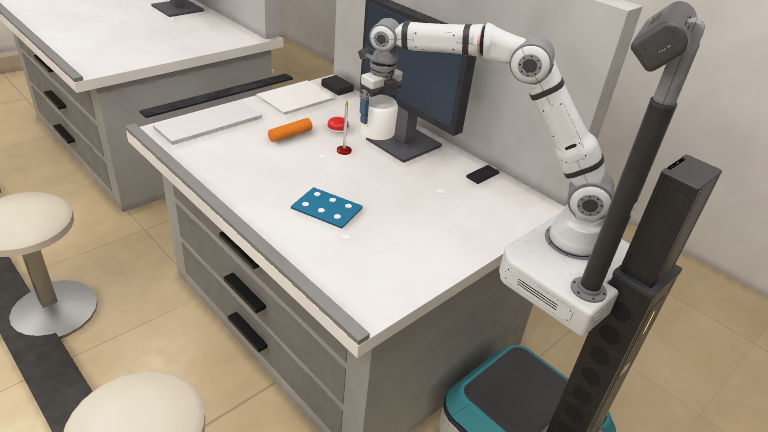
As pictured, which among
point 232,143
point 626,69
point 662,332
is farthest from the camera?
point 626,69

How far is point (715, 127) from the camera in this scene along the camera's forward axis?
2.898 meters

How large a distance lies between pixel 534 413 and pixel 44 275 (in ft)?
6.458

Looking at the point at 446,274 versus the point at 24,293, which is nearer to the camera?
the point at 446,274

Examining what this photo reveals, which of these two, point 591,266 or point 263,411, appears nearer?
point 591,266

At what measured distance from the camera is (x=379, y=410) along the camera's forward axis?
1907 mm

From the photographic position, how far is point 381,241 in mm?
1868

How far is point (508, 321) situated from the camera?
234.8 centimetres

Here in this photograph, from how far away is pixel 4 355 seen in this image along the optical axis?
7.604 ft

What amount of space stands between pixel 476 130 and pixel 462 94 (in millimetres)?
282

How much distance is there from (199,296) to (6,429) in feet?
2.814

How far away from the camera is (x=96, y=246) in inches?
113.13

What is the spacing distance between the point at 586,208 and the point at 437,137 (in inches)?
40.26

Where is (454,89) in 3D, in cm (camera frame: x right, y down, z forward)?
(24.5, -44.0, 205.0)

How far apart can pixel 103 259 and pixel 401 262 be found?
1.719m

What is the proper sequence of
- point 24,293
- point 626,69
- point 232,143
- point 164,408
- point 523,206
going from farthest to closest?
point 626,69 > point 24,293 > point 232,143 > point 523,206 > point 164,408

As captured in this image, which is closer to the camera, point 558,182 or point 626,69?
point 558,182

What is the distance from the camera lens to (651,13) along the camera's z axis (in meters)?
2.929

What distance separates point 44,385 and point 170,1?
88.05 inches

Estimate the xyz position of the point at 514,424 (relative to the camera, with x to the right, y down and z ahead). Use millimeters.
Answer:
(432, 691, 1950)

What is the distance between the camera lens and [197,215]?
229.8 centimetres

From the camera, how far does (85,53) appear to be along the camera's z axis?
2.827 meters

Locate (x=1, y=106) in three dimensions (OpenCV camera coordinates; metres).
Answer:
(-2.529, -0.724, 3.892)
